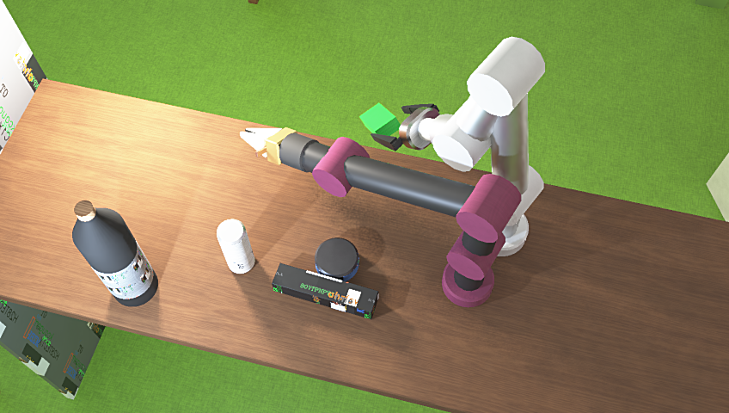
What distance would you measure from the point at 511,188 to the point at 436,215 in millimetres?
376

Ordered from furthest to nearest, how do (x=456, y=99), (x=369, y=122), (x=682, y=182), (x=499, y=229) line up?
(x=456, y=99)
(x=682, y=182)
(x=369, y=122)
(x=499, y=229)

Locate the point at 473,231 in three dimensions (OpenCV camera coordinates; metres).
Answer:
(0.172, 0.040, 1.246)

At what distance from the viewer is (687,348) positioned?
1.449m

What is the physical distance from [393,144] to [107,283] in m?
0.571

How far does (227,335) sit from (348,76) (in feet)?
5.070

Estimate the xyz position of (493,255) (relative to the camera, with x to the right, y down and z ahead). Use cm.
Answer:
(22.3, 8.5, 135.6)

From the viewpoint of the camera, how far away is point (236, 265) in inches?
58.82

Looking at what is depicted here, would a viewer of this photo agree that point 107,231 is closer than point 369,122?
Yes

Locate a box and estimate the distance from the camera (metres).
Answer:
(325, 291), 1.472 metres

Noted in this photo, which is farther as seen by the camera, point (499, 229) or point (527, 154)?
point (527, 154)

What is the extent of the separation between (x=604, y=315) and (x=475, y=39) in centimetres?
164.5

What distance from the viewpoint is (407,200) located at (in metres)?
1.315

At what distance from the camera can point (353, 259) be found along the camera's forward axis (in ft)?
4.939

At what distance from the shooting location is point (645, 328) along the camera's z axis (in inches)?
57.83

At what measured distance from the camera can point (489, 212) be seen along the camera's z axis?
1200 millimetres

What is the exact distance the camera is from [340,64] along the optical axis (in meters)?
2.855

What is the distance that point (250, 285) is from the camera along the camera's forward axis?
1520 mm
